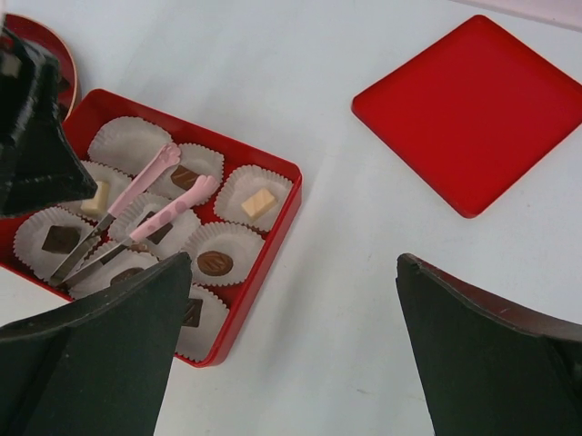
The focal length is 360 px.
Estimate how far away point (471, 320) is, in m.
0.086
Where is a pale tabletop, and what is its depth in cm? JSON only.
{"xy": [346, 300], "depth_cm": 35.2}
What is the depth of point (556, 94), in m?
0.439
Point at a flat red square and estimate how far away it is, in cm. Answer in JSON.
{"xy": [468, 113], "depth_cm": 42.8}
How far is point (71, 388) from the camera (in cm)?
7.1
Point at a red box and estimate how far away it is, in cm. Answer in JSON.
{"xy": [259, 277], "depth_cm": 32.9}
